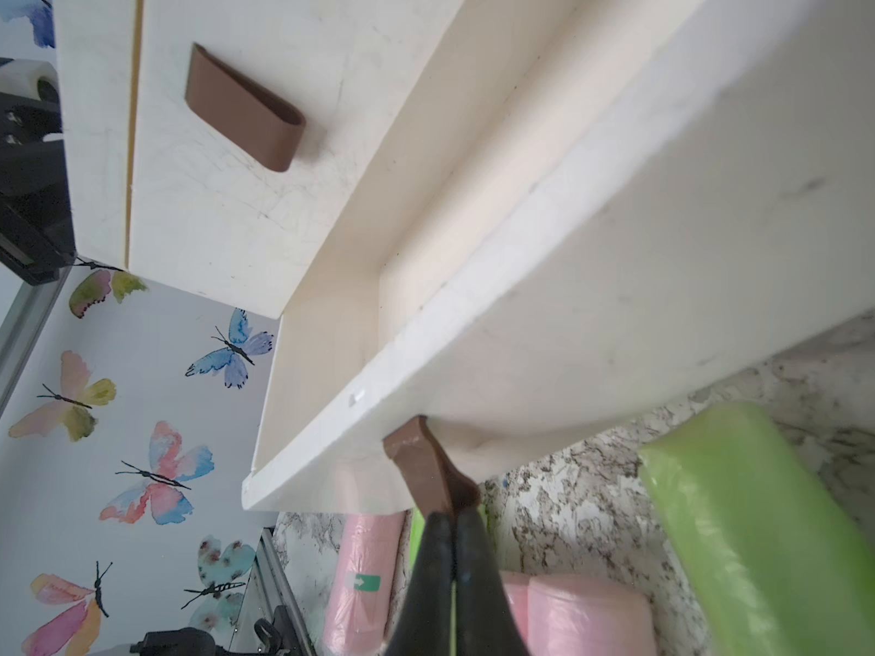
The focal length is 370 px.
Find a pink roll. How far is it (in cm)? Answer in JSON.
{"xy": [359, 604], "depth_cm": 28.0}
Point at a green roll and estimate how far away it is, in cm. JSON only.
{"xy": [796, 591], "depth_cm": 9.8}
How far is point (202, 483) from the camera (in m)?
0.61
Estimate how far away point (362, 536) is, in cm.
29.5
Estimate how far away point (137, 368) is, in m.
0.58
